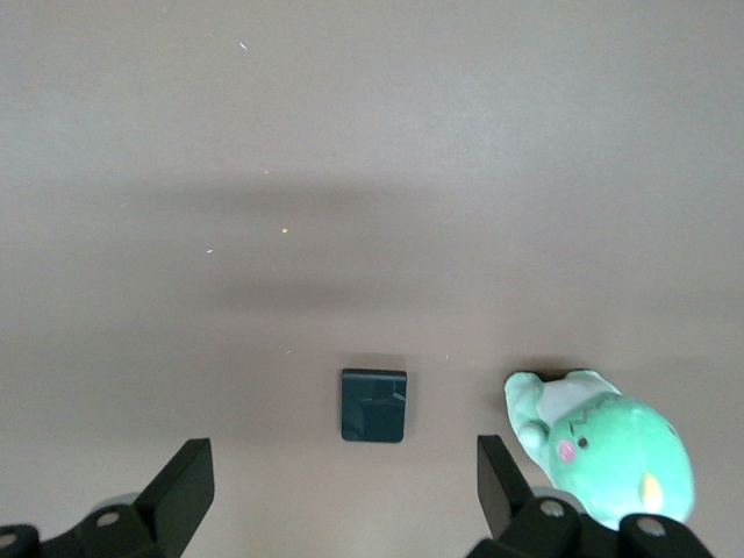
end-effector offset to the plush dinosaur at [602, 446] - 7.2 in to the right / 3.3 in down / 6.4 in forward
